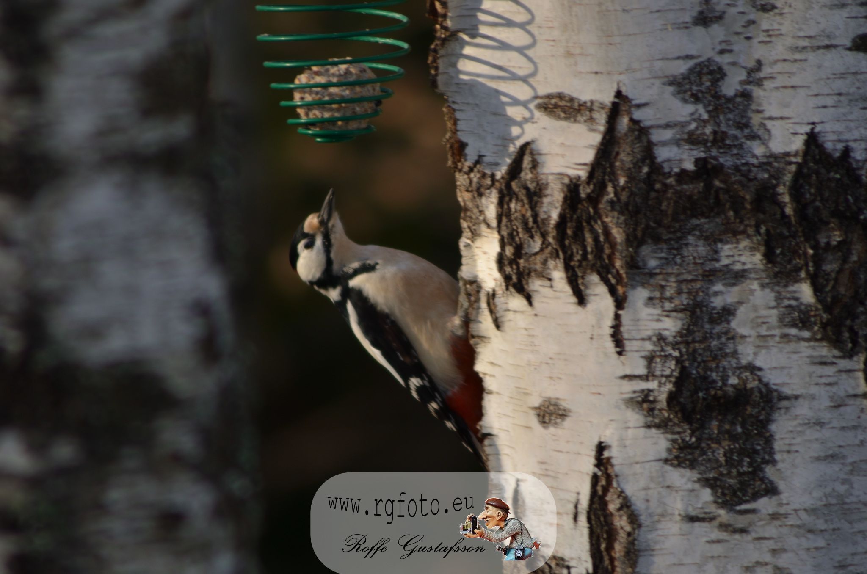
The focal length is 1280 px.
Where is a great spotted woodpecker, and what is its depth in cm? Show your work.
Location: (398, 317)
Edges: (310, 216), (484, 460)
Span in pixels = sqrt((484 - 310)**2 + (460 - 216)**2) = 300 px
Real span ~ 18.5 cm
Distance = focal length * real span / span in pixels = 1280 * 18.5 / 300 = 78.9 cm
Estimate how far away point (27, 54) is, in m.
0.415
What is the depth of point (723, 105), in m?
0.485
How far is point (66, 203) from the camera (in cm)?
42.0
